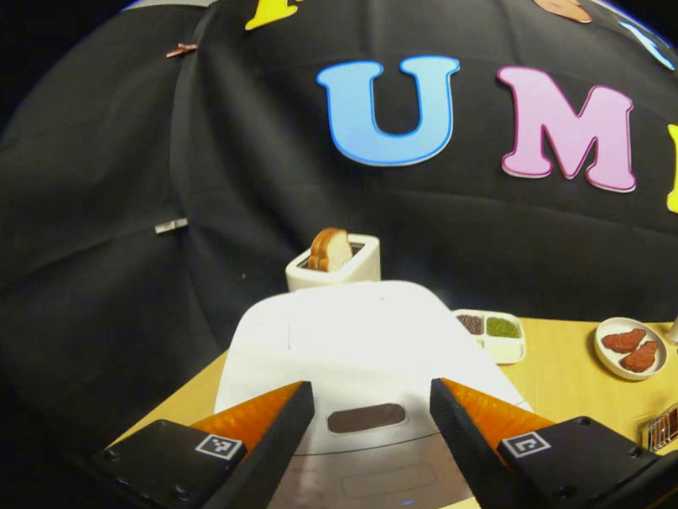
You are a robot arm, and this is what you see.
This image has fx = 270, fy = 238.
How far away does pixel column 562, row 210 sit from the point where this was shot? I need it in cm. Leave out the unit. 40
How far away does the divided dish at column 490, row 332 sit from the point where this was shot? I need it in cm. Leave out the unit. 47
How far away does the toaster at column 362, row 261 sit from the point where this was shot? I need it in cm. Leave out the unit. 48
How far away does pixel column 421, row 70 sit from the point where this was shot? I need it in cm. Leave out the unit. 42
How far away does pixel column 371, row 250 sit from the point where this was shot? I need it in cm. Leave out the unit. 50
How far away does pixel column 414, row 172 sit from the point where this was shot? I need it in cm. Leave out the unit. 52
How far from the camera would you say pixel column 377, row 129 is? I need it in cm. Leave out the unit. 52
